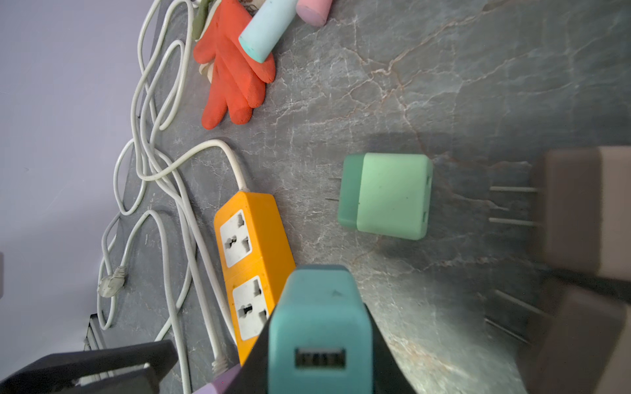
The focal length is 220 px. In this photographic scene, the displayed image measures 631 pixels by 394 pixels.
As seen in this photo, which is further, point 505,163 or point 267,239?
point 267,239

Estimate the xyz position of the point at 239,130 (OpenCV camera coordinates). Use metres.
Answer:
(-0.086, -0.061, 0.242)

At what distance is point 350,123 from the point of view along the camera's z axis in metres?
0.163

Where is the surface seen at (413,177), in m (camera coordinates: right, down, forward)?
(0.046, -0.006, 0.109)

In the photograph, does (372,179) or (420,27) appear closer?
(372,179)

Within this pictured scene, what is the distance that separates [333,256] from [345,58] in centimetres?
14.1

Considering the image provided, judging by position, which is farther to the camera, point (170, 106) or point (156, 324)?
point (170, 106)

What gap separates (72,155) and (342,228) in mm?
581

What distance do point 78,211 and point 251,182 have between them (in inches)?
19.33

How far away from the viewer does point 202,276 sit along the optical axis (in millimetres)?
254

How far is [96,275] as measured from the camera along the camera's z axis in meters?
0.495

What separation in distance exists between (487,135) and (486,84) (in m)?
0.026

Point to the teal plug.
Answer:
[317,327]

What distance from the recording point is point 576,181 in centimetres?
7.7

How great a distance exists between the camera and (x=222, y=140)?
10.25 inches

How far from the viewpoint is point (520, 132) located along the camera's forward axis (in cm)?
10.7

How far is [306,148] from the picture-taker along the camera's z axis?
184mm

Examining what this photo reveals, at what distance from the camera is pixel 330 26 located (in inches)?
7.23
